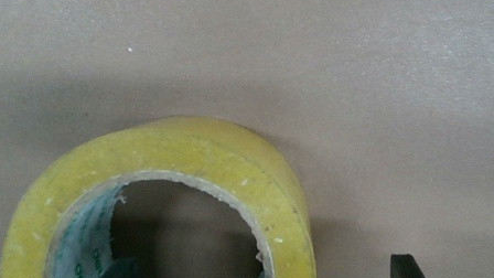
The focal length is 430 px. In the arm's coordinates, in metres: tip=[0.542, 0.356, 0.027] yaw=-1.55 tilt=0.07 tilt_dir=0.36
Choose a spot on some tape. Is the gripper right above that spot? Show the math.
Tape: at (56, 253)
Where the gripper would land: (265, 264)
Error right in the image ≈ -0.069 m
Error up in the image ≈ 0.012 m
Image right, in the arm's axes = (cos(yaw), sin(yaw)) = (cos(-1.55), sin(-1.55)) = (0.021, -1.000)
Image up, in the arm's axes = (-sin(yaw), cos(yaw)) = (1.000, 0.021)
Move = error right * image right + error up * image up = -0.069 * (0.021, -1.000) + 0.012 * (1.000, 0.021) = (0.011, 0.069) m
Target = tip + move = (0.542, 0.356) + (0.011, 0.069) = (0.553, 0.425) m
Distance to move = sqrt(0.011^2 + 0.069^2) = 0.070 m
Lined up (within 0.02 m)? 0.070 >= 0.02, so no
